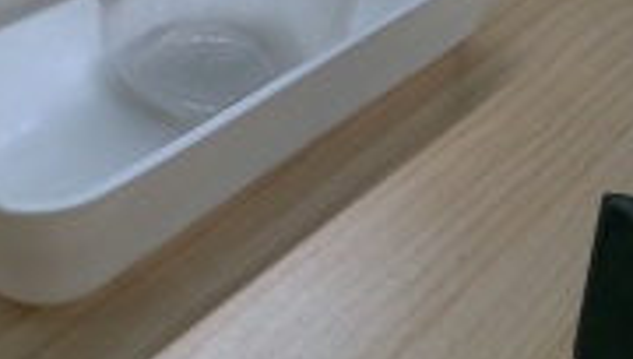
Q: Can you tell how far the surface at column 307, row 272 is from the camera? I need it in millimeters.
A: 224 mm
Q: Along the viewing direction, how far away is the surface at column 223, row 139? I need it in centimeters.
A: 18.6 cm
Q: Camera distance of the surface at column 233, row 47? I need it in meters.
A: 0.212 m
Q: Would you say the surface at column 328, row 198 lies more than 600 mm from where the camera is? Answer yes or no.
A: no
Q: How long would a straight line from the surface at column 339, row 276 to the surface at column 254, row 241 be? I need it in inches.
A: 1.0 in
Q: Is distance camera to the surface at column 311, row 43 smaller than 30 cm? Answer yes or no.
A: yes
